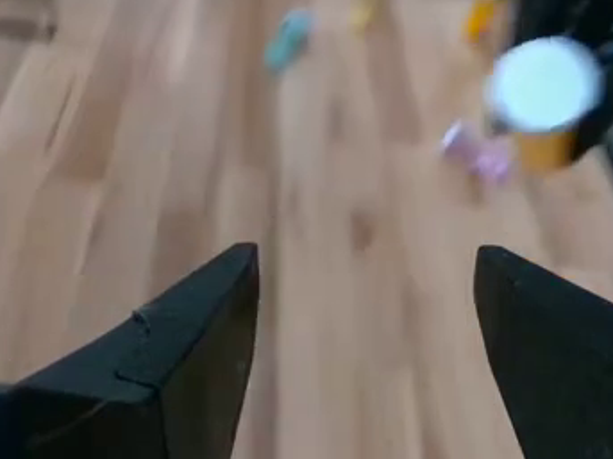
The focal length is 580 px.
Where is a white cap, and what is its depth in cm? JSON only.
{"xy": [545, 81], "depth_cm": 17.3}
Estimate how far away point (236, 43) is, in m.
0.559
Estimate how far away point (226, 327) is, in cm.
7.9
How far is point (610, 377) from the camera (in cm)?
6.6
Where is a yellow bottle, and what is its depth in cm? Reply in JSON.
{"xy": [474, 27], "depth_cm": 63.9}
